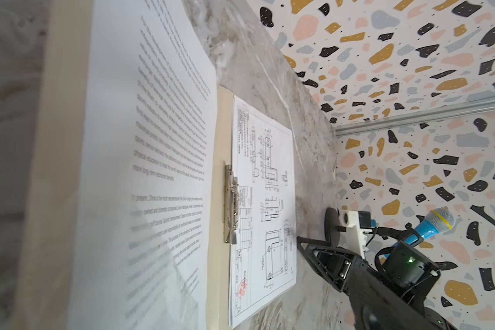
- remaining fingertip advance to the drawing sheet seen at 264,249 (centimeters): 20.1
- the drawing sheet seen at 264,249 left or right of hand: right
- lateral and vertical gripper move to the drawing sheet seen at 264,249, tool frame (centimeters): 4.4 to the right, then 20.3 down
